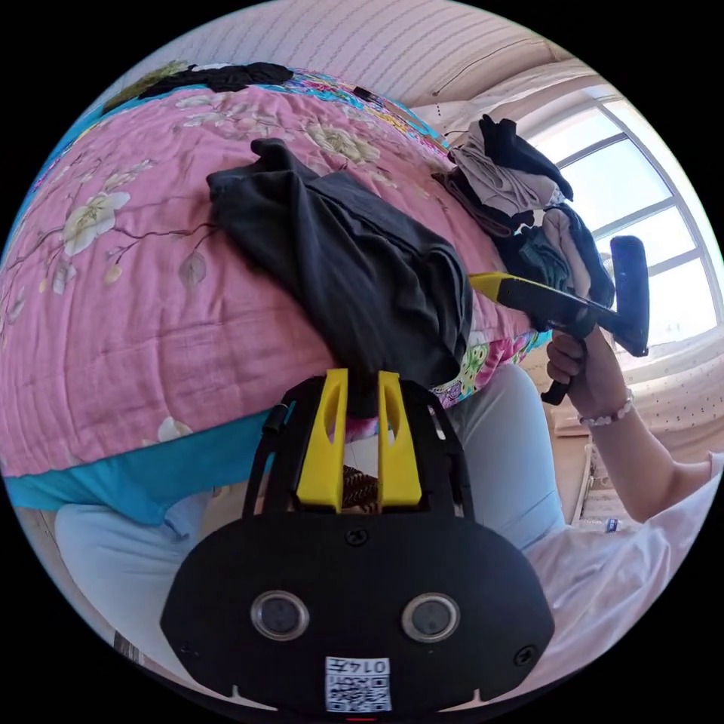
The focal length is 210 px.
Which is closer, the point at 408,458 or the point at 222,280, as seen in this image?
the point at 408,458

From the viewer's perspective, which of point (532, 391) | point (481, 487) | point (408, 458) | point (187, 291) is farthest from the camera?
point (532, 391)

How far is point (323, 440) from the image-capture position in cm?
7.8

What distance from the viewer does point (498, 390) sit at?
0.365 meters

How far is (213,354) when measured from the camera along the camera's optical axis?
4.66 inches

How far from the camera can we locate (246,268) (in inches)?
5.40

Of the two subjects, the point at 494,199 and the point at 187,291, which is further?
the point at 494,199

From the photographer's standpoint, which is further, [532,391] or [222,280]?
[532,391]

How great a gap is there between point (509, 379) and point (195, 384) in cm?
48.0

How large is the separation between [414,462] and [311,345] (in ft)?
0.376

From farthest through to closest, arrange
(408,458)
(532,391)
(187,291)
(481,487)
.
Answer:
(532,391) > (481,487) > (187,291) > (408,458)

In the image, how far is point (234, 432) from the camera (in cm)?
12.4

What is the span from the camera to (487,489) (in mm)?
250

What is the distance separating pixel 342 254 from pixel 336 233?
0.022m

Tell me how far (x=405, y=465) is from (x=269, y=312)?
13.4cm

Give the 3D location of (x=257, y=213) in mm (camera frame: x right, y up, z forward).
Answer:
(-86, 124, 130)

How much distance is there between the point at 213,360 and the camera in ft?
0.389

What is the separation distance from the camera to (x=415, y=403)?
9.7cm

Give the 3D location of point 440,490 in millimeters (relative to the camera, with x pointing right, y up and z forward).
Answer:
(25, -41, 61)

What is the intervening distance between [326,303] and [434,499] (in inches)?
5.43

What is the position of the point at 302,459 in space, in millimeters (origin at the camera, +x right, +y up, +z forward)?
(-23, -33, 70)

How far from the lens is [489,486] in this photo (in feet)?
0.828

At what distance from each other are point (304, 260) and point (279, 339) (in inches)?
2.40
